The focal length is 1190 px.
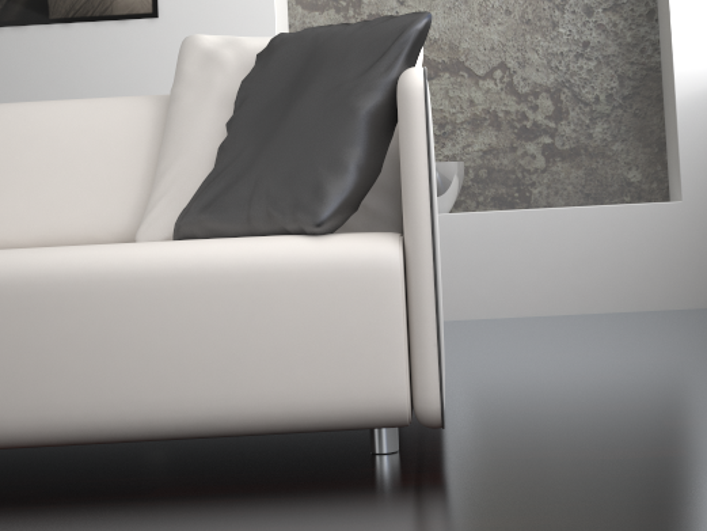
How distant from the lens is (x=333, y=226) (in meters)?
2.05

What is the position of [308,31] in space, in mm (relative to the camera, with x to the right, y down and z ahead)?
(-92, -474, 2405)

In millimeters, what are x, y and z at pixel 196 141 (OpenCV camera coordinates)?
(-328, -260, 2514)

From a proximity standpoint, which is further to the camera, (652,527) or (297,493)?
(297,493)

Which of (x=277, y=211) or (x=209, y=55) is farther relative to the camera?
(x=209, y=55)

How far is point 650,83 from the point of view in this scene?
14.8ft

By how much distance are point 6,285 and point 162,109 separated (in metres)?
0.75

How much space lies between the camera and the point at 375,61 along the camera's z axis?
84.1 inches

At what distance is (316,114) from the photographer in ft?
7.14

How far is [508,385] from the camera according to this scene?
9.12ft

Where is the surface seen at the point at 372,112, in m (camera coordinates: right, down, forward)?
(0.03, -0.27, 2.09)

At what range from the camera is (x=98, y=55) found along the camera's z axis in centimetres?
446

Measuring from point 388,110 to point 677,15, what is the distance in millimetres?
2462

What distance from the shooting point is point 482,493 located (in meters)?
1.78

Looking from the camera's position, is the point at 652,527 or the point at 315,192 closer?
the point at 652,527

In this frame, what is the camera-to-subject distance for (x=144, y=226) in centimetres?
250

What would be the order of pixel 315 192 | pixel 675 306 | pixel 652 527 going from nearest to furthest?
pixel 652 527
pixel 315 192
pixel 675 306

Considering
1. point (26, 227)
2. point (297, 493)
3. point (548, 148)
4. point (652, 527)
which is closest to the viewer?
point (652, 527)

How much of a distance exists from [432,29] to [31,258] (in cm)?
283

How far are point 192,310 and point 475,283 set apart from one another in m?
2.44

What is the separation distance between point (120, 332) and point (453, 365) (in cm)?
132

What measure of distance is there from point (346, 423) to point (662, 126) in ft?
9.44

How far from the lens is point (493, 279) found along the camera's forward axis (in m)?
4.34
